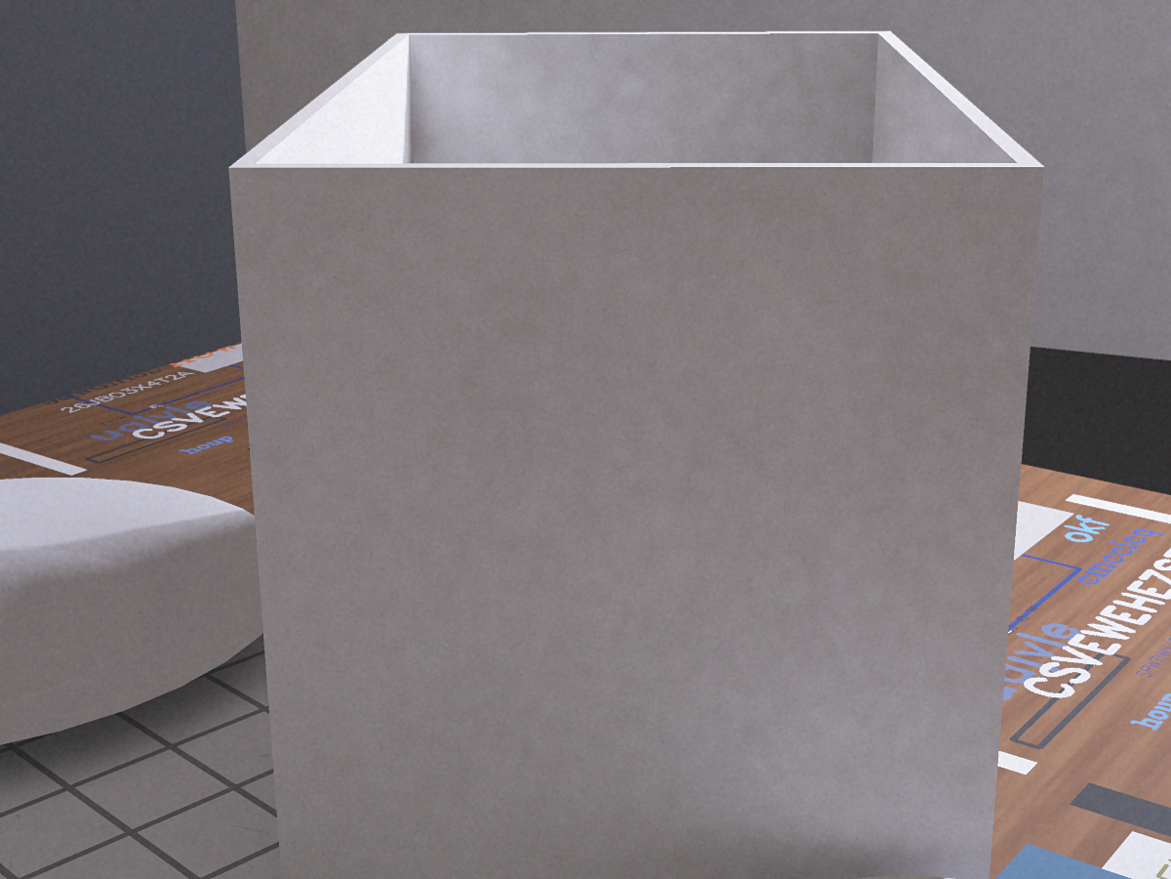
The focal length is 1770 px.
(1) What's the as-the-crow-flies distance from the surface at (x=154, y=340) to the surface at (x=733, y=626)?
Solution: roughly 74 centimeters
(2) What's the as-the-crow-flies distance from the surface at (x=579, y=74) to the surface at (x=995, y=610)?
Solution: roughly 33 centimeters
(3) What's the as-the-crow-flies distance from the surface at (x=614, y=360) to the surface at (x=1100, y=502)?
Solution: roughly 44 centimeters
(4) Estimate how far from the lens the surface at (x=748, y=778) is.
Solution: roughly 49 centimeters
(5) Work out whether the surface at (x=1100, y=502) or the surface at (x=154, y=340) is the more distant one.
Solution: the surface at (x=154, y=340)
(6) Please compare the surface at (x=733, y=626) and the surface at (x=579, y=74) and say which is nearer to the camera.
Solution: the surface at (x=733, y=626)
